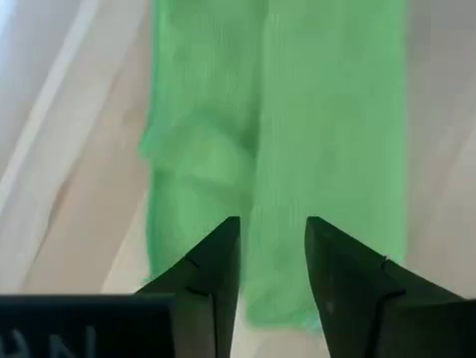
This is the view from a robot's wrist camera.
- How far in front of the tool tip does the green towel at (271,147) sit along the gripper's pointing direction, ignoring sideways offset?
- roughly 6.9 cm
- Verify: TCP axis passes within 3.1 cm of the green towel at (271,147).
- yes
